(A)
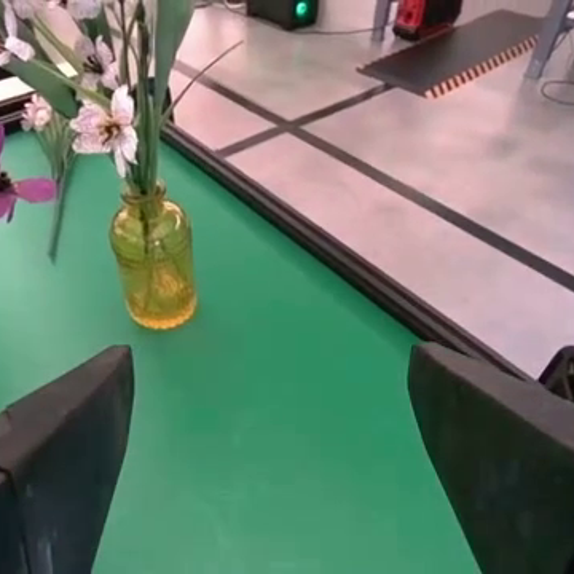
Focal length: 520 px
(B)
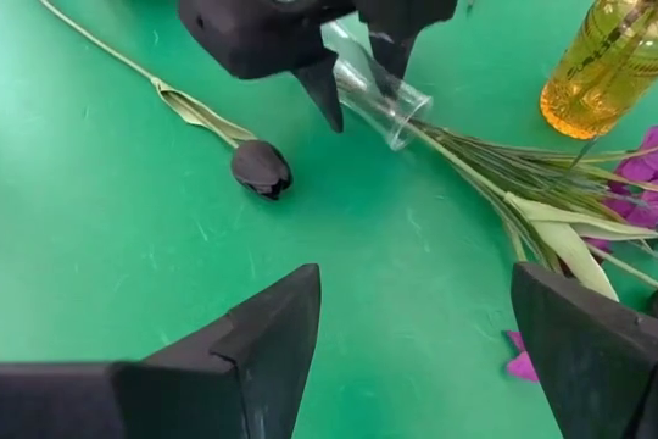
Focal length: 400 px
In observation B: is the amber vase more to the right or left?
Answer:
right
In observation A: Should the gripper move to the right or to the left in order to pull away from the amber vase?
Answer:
right
